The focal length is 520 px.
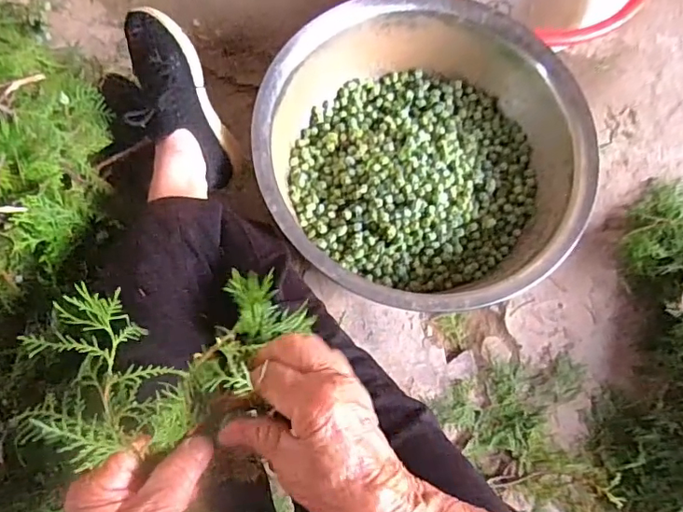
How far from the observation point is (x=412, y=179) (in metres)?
0.785

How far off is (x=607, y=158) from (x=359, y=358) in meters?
0.650

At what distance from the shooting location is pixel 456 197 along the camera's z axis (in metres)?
0.793

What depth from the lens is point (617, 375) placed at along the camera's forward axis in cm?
82.0

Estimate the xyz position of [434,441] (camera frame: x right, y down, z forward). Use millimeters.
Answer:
(76, 157, 434)

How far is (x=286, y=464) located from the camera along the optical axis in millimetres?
274

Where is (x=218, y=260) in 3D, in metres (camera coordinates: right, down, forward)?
(-0.136, 0.008, 0.561)

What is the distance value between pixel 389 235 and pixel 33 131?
18.86 inches

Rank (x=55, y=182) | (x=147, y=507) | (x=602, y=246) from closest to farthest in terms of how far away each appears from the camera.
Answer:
(x=147, y=507), (x=55, y=182), (x=602, y=246)

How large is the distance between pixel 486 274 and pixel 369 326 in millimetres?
185

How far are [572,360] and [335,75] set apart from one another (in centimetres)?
56.1

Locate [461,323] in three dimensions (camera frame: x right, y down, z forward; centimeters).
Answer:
(17.9, 10.9, 82.4)

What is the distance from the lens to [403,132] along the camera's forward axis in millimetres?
832

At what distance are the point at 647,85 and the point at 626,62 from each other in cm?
5.2

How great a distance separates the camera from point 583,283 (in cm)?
85.9

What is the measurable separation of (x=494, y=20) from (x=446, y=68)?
94mm

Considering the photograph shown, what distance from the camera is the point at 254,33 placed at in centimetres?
92.1

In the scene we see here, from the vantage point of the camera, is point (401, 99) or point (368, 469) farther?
point (401, 99)

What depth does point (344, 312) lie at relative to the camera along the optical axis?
790mm

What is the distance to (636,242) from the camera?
84.4 centimetres

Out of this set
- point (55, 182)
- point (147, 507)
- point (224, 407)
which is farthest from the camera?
point (55, 182)

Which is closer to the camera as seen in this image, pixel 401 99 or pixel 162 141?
pixel 162 141

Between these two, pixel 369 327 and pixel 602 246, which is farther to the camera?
pixel 602 246
